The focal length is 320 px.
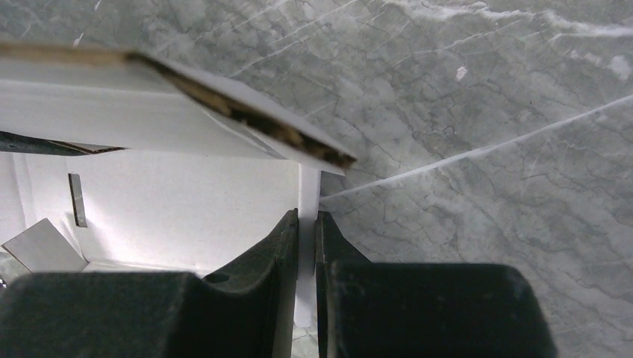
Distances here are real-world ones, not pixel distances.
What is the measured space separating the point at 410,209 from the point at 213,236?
10.4cm

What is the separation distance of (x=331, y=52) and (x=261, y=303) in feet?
0.387

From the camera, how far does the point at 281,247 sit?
0.324ft

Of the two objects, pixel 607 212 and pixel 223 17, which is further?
pixel 223 17

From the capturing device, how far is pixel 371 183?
156 millimetres

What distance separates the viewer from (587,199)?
0.430ft

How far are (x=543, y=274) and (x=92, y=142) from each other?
22.7cm

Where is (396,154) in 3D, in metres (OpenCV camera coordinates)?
(0.034, -0.010, 0.149)

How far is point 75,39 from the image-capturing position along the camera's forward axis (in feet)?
0.616

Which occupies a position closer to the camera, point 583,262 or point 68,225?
point 583,262

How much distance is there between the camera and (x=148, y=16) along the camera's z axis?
170 millimetres

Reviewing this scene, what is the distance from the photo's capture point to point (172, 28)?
0.168m

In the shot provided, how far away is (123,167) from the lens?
17.5 cm

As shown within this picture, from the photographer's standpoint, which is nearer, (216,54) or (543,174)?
(543,174)

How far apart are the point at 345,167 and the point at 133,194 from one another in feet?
0.390

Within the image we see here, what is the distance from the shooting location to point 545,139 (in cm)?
13.1

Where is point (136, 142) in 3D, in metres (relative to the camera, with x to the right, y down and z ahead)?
(-0.096, -0.018, 0.166)
